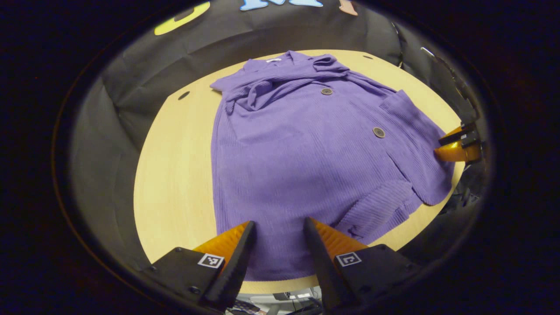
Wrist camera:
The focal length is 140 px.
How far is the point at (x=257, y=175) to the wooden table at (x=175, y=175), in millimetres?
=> Just about 173 millimetres.
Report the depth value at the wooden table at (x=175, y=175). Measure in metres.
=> About 0.21 metres.
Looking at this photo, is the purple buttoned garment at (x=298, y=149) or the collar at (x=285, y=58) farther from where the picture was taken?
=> The more distant is the collar.
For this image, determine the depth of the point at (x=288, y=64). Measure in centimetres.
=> Roughly 36 centimetres.
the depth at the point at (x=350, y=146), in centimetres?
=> I'd estimate 17 centimetres.
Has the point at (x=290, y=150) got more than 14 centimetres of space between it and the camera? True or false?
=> True.
